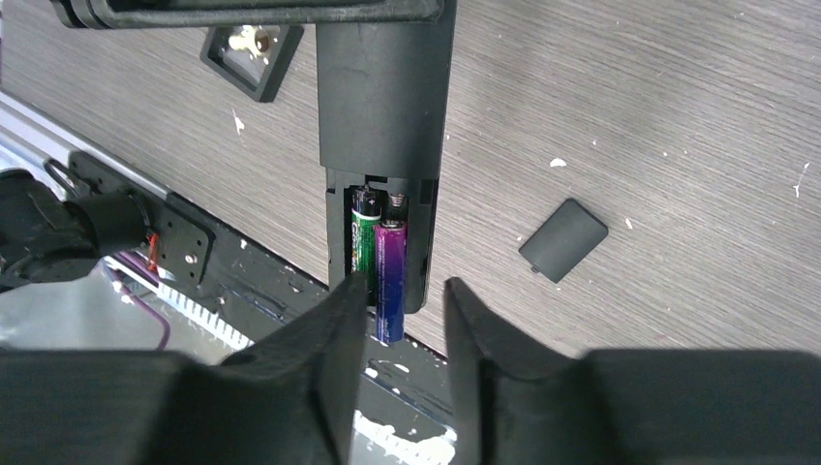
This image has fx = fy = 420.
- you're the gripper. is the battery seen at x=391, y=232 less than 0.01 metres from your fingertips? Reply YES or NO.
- NO
